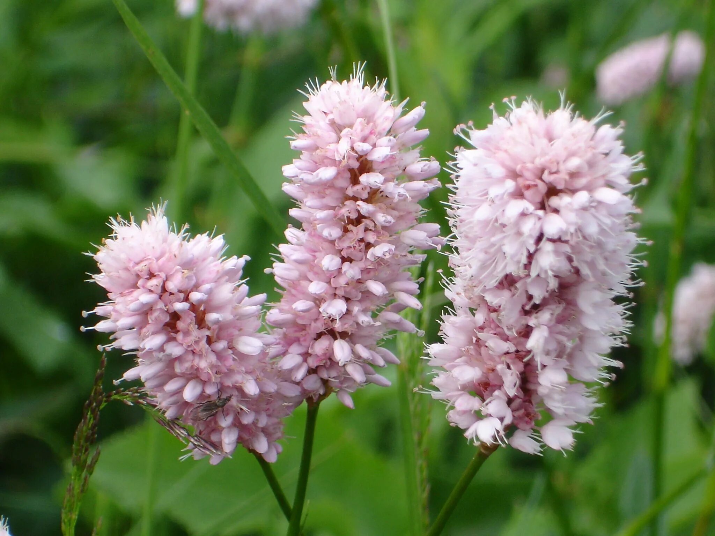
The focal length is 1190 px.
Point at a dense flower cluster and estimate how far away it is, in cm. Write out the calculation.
Location: (535, 274)
Opposite edges: (515, 446), (560, 109)
Span in pixels = sqrt((560 - 515)^2 + (446 - 109)^2) = 340 px
True span: about 4.4 cm
Distance from the camera = focal length * true span / span in pixels = 1190 * 4.4 / 340 = 15.4 cm
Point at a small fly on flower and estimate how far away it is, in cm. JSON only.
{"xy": [209, 408], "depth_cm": 15.7}
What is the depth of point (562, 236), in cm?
14.6
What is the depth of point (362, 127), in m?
0.156
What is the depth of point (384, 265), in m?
0.159
